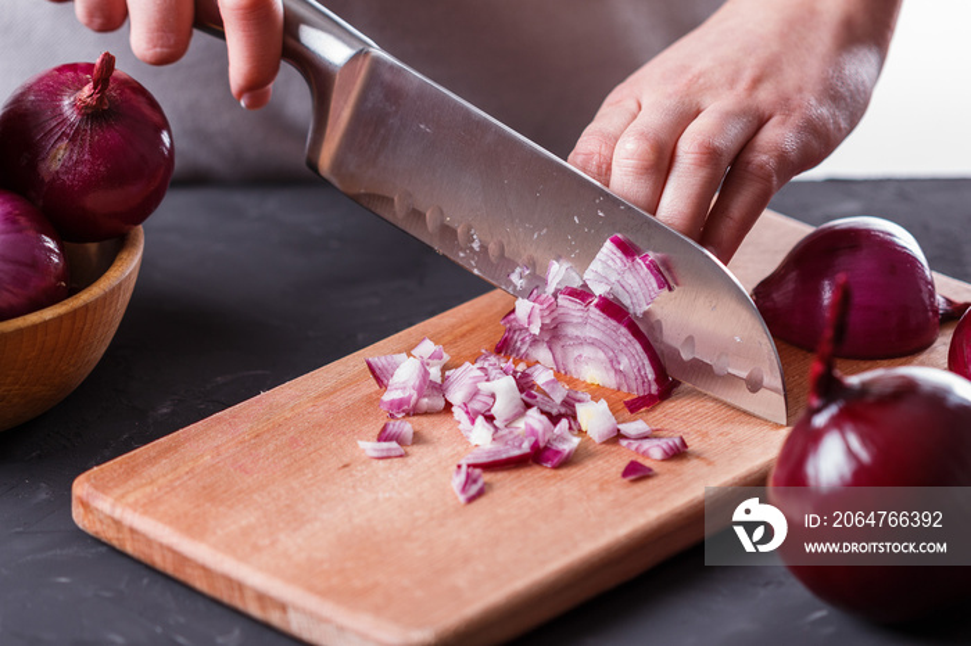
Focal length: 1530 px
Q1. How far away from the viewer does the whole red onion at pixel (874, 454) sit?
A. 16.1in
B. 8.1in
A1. A.

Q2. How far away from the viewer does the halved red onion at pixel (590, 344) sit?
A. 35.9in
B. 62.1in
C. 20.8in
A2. C.

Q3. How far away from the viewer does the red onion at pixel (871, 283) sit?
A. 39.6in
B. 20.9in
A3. B.

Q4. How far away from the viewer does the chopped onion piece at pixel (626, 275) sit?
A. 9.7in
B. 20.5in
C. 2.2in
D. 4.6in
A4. B.

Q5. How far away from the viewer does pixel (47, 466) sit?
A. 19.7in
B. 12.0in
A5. A.

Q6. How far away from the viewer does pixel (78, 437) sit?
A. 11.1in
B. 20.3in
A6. B.

